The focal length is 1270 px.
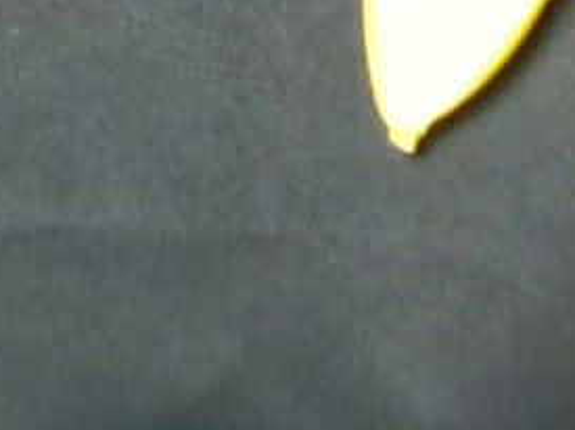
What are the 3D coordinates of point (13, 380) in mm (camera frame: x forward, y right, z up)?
(228, -50, -30)

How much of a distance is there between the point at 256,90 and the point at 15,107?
43mm

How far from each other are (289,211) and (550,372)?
2.18 inches

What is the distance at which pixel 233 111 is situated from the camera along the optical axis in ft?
0.746

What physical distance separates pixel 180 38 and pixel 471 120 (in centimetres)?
5.3

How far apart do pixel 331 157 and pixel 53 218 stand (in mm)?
51

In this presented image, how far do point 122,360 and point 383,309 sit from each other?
0.048 meters

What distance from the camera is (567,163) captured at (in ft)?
0.763

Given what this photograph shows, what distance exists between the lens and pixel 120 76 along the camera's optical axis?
0.225m

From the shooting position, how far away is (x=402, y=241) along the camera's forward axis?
23.1 cm

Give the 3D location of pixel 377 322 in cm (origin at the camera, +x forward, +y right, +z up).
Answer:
(23.2, 1.6, -1.9)

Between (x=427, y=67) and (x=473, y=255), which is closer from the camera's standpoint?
(x=427, y=67)

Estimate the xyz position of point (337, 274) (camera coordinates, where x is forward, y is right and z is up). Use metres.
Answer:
(0.231, 0.009, -0.011)

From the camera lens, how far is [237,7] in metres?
0.226

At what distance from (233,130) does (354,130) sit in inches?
0.84

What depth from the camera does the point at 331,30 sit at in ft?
0.747

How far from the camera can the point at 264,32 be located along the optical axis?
227 mm

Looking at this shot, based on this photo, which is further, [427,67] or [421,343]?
[421,343]

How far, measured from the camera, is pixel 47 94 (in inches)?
8.84

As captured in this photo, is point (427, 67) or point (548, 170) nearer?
point (427, 67)

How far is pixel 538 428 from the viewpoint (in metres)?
0.236
